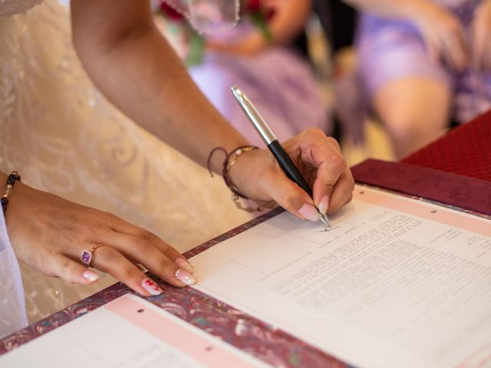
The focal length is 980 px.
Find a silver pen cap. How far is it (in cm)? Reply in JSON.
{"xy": [253, 116], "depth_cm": 76.6}
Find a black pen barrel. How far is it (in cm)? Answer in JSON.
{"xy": [288, 165], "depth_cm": 75.8}
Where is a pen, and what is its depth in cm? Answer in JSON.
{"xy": [275, 146], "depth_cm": 76.0}
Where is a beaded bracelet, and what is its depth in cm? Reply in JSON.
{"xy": [227, 175], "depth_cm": 82.4}
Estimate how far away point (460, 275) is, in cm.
65.6
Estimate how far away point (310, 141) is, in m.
0.771
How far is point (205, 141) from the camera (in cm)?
85.5
